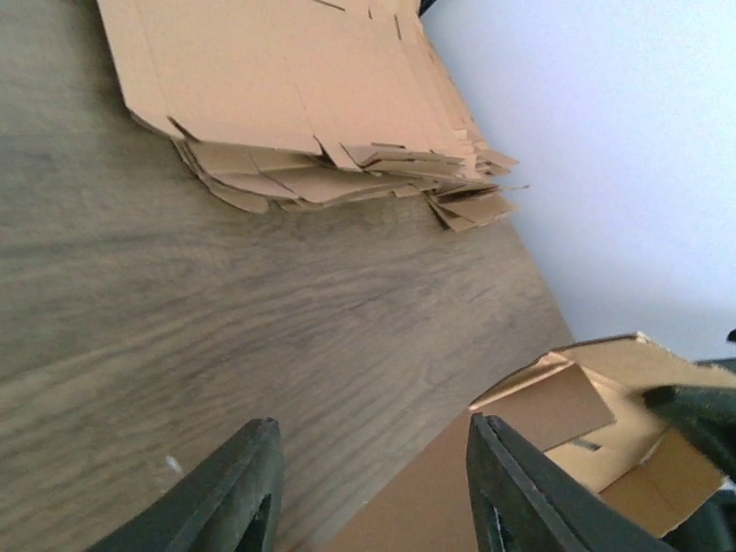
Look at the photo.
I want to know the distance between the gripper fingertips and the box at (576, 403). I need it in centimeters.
7.4 cm.
